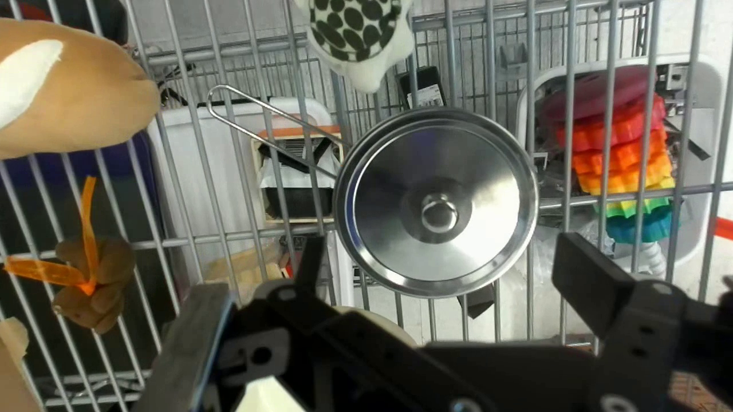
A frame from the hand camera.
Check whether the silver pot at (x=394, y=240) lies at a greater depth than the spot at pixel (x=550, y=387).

yes

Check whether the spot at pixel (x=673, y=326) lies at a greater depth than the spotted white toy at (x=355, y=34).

no

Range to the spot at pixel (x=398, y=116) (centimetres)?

20.0 centimetres

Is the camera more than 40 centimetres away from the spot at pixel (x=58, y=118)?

no

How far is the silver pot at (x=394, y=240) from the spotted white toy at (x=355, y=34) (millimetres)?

97 millimetres

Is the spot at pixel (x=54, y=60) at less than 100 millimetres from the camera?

no

